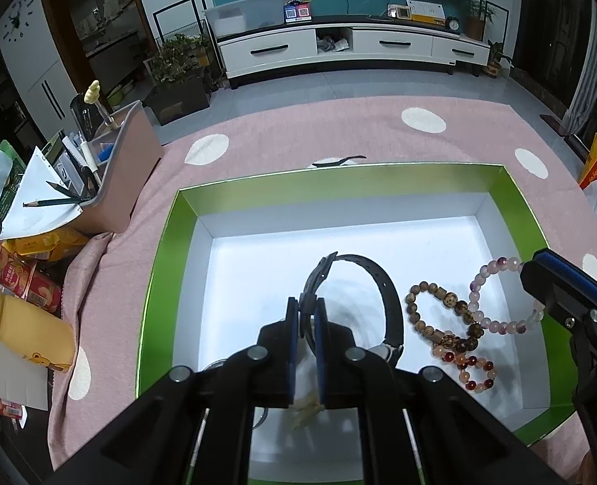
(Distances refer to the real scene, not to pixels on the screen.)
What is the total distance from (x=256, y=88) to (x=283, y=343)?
166.2 centimetres

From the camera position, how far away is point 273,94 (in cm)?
129.7

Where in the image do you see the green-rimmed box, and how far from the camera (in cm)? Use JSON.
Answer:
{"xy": [157, 267], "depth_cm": 14.6}

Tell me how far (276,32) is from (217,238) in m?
1.520

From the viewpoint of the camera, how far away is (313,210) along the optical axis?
8.00 inches

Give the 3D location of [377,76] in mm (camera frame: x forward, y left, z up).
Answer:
(1324, -510, 1086)

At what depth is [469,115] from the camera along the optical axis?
1.015 feet

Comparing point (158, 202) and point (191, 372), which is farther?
point (158, 202)

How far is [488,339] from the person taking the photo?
15.0 cm

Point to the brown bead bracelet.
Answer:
(439, 312)

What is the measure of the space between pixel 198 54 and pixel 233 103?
519 millimetres

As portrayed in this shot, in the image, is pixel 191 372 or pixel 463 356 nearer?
pixel 191 372

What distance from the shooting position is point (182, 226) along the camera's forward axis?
18.1 centimetres

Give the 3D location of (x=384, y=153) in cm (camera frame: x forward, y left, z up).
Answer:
(27.7, -10.3, 10.7)

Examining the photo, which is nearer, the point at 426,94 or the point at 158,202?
the point at 158,202

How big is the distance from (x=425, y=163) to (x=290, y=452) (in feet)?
0.757

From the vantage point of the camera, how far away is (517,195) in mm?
140

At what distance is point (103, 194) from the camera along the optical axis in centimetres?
22.3

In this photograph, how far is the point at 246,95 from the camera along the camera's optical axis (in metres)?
1.341

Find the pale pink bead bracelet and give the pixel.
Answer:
[496, 292]

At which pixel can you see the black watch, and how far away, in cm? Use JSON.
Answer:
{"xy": [392, 308], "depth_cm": 12.6}
